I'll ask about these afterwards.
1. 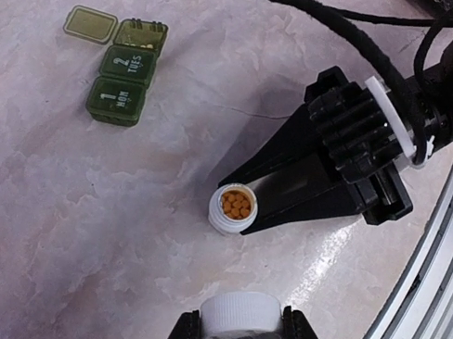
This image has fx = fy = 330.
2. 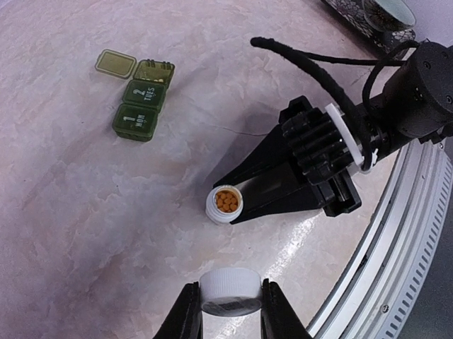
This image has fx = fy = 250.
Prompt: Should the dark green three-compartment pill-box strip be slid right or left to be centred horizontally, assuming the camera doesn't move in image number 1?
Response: right

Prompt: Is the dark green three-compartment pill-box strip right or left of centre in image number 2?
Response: left

